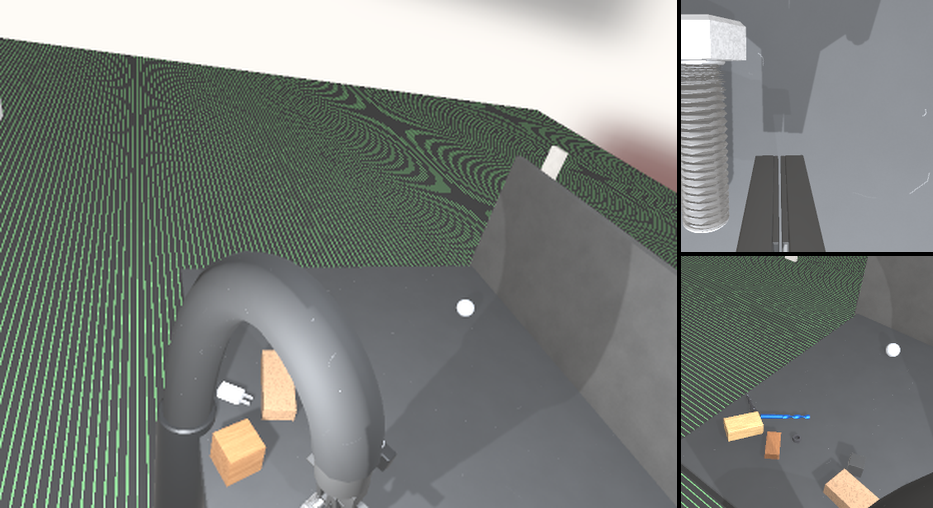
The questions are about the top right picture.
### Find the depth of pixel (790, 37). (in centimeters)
Roughly 11.1 cm.

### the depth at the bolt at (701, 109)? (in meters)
Roughly 0.091 m.

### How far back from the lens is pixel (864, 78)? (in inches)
Roughly 4.6 in.

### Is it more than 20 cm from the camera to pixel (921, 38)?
No.

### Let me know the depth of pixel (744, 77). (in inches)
Roughly 4.5 in.

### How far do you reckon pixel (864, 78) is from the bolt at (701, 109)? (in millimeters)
Roughly 69 mm.

